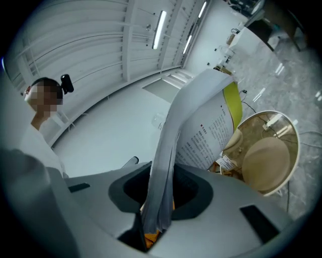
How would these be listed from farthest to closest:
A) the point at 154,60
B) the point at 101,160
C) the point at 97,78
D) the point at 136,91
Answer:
the point at 154,60 > the point at 136,91 > the point at 97,78 > the point at 101,160

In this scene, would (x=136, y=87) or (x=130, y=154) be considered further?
(x=136, y=87)

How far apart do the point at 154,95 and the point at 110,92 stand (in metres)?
1.278

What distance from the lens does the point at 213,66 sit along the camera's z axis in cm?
375.4

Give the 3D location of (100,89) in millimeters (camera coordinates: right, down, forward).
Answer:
(-1631, -1000, 1571)

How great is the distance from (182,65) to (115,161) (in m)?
6.674

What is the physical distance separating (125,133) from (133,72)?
2234 mm

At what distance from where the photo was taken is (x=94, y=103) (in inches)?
56.99

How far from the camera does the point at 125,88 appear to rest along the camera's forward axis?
2.198 m

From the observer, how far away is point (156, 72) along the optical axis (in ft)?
10.029

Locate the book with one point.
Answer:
(201,126)

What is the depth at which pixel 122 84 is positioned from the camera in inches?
76.50

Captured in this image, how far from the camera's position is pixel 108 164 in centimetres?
101.5

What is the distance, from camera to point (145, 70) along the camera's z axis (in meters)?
2.722

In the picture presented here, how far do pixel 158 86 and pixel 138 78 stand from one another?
906 mm

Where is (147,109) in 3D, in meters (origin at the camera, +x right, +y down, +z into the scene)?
(-0.355, -0.439, 1.854)

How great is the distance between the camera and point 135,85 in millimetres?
2396

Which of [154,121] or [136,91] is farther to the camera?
[136,91]
